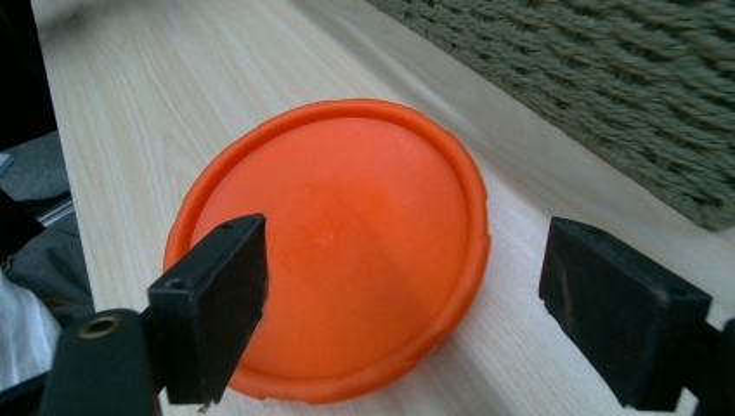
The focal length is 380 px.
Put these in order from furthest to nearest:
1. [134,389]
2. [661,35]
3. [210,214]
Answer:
[210,214]
[661,35]
[134,389]

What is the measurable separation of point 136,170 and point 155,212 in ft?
0.143

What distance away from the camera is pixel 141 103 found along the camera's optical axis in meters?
0.284

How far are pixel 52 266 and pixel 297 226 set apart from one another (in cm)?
27.8

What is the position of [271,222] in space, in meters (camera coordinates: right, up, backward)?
(-0.048, -0.007, -0.190)

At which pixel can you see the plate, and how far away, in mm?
(347, 234), 181 mm

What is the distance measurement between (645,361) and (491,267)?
10.0cm

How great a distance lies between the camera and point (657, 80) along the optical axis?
0.137 meters

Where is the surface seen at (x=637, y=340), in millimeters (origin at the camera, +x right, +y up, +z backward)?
(49, -24, -67)

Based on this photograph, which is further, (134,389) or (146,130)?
(146,130)

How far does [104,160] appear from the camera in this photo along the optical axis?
259mm

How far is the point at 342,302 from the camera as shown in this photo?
0.163 meters

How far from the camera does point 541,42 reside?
172 millimetres

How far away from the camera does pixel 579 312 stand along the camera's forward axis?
83mm

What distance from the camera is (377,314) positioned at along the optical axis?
0.509 ft

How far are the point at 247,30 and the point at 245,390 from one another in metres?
0.274

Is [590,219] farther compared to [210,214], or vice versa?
[210,214]

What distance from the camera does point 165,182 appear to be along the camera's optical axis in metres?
0.235
